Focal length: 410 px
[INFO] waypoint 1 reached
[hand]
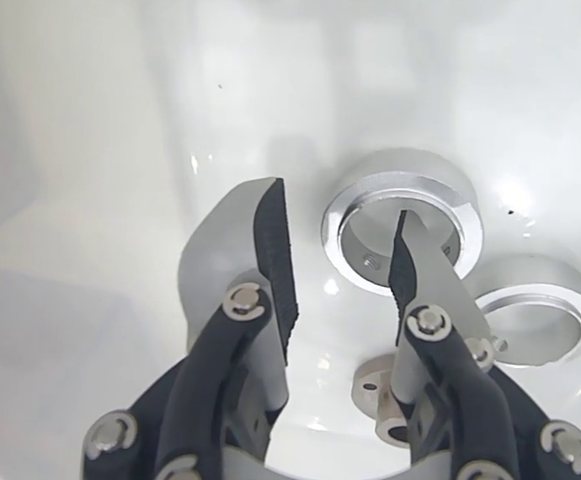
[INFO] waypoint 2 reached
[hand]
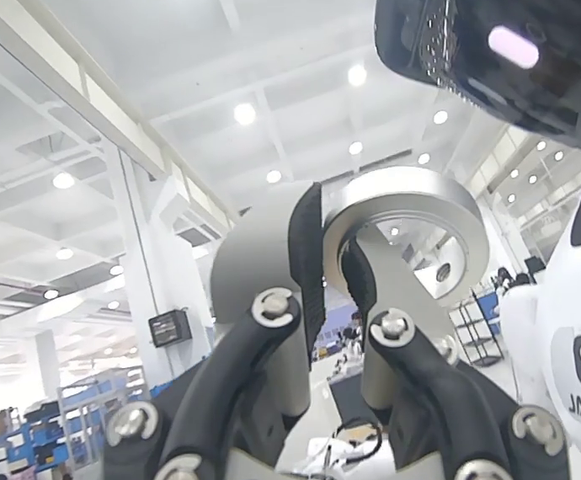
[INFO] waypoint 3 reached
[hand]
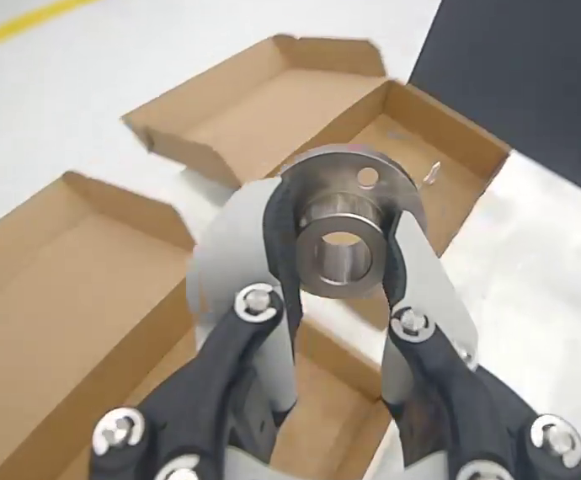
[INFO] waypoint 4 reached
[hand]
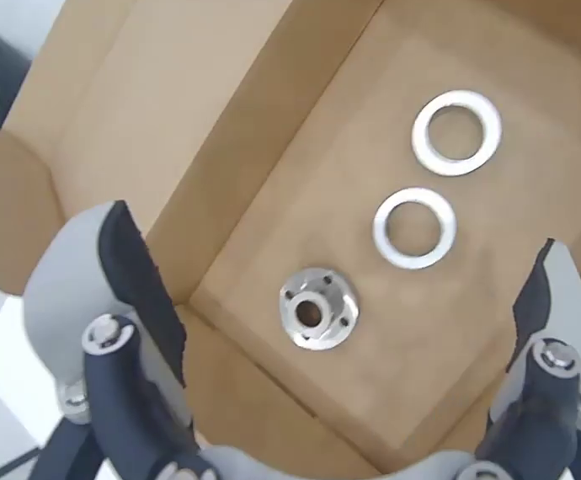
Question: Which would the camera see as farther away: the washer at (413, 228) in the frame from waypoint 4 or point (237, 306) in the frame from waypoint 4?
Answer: point (237, 306) in the frame from waypoint 4

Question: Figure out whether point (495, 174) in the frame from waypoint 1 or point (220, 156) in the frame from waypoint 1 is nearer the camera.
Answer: point (495, 174) in the frame from waypoint 1

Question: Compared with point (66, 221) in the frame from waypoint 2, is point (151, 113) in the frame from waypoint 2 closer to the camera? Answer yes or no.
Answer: yes

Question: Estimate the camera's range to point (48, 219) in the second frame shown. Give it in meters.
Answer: around 6.754 meters

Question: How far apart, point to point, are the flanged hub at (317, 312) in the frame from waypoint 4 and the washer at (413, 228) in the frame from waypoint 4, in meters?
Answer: around 0.084 meters

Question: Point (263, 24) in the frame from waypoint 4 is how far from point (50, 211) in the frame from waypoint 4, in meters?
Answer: around 0.237 meters

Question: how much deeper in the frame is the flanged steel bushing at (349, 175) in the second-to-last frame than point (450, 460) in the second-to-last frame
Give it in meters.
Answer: around 0.059 meters

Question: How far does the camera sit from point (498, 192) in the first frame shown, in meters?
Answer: around 0.119 meters

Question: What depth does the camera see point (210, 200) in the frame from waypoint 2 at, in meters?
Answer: around 8.033 meters

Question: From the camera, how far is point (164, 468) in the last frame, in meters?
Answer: around 0.068 meters

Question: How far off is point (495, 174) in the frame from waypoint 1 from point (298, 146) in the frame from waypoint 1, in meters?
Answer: around 0.061 meters

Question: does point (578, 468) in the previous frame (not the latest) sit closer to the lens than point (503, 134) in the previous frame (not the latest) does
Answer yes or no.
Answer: yes

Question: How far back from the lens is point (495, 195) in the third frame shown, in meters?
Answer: around 0.578 meters

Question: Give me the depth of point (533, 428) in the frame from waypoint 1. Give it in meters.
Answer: around 0.071 meters

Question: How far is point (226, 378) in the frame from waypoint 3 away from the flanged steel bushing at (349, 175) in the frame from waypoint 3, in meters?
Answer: around 0.072 meters

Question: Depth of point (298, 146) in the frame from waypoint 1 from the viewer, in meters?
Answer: around 0.127 meters

